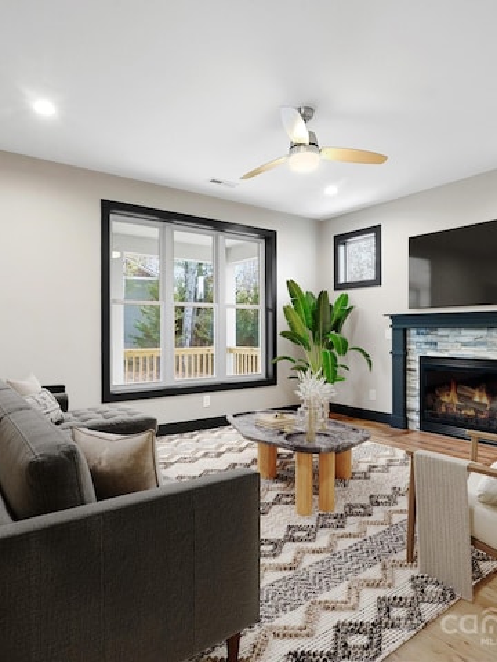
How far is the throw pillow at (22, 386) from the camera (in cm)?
289.3
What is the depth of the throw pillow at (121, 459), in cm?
138.7
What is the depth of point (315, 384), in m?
2.883
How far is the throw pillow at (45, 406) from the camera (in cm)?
284.3
